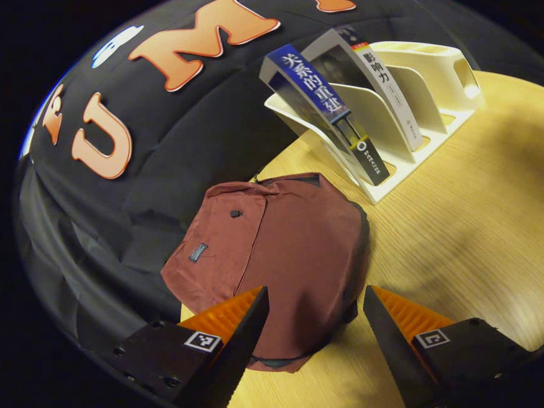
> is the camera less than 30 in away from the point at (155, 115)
yes
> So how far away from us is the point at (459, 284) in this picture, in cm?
Roughly 9.8 cm.
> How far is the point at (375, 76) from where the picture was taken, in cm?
Its depth is about 17.3 cm.
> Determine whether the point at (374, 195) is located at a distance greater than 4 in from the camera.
yes
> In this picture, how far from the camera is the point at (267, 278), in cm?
Roughly 23.9 cm from the viewpoint.
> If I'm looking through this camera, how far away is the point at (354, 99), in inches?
Somewhere near 8.4 in.
